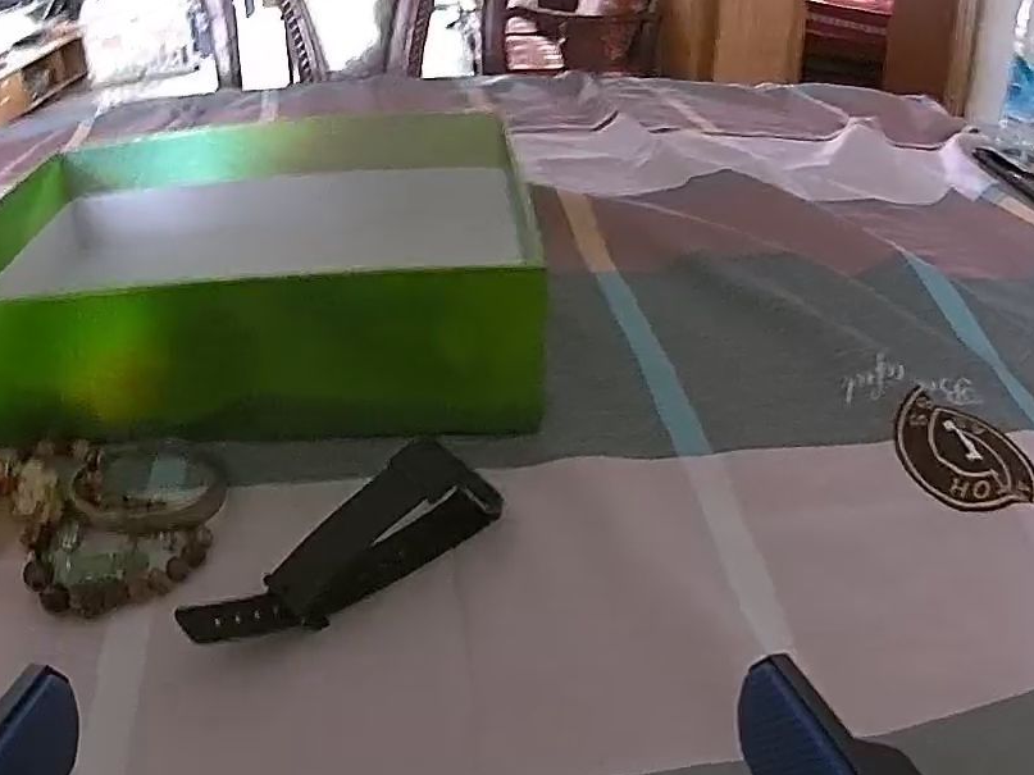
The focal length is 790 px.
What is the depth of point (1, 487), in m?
0.279
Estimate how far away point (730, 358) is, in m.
0.348
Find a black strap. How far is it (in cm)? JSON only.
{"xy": [363, 548], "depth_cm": 23.9}
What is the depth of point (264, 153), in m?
0.437
